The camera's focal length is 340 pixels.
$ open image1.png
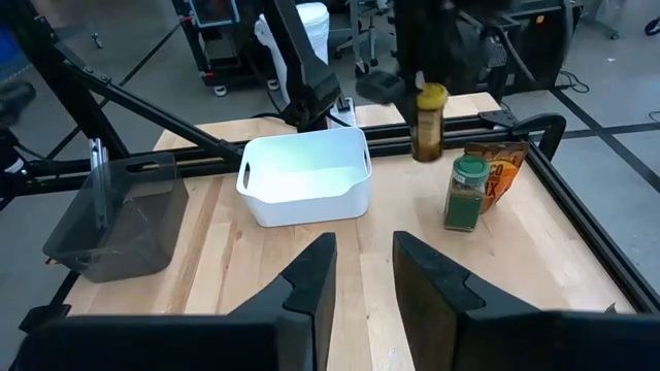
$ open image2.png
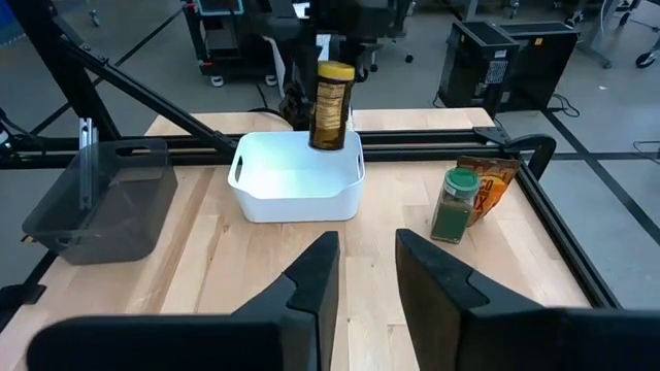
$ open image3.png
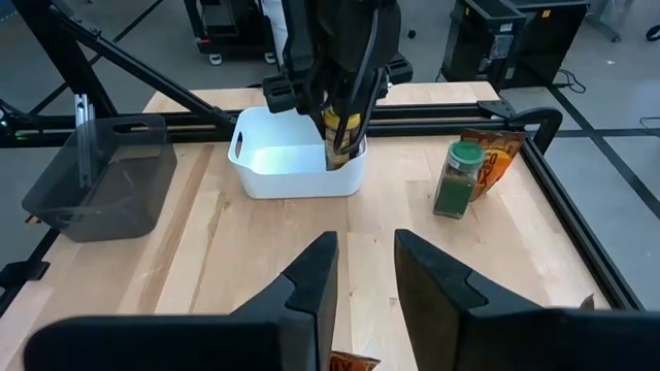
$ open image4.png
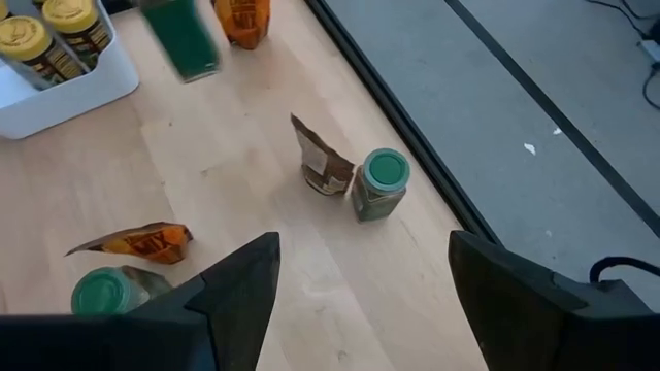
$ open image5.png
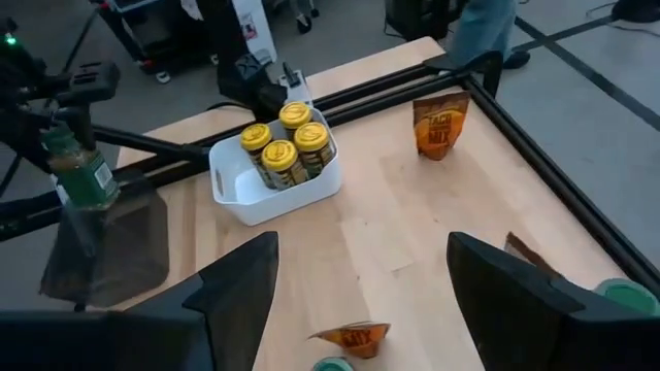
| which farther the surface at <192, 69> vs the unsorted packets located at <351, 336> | the surface at <192, 69> |
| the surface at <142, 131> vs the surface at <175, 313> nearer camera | the surface at <175, 313> |
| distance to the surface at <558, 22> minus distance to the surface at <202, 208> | 147.4 cm |
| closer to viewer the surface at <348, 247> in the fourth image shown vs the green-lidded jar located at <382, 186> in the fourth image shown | the green-lidded jar located at <382, 186> in the fourth image shown |
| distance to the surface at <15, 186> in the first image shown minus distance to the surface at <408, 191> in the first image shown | 9.6 cm |
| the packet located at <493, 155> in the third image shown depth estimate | 44.3 cm |
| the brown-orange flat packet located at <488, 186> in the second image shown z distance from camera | 45.6 cm |
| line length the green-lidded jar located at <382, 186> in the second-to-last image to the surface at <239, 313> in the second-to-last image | 24.9 cm |
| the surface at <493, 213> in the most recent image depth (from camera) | 46.9 cm |
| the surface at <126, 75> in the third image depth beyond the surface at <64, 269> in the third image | 209.0 cm |
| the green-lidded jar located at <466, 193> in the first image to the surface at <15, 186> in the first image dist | 81.6 cm |
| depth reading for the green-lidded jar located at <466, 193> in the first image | 42.6 cm |
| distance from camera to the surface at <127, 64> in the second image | 304.0 cm |
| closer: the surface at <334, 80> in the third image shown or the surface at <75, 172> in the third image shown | the surface at <334, 80> in the third image shown |
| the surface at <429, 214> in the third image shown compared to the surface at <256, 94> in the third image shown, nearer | the surface at <429, 214> in the third image shown |
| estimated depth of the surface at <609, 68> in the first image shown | 245.4 cm |
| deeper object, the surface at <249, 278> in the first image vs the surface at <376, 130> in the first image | the surface at <376, 130> in the first image |
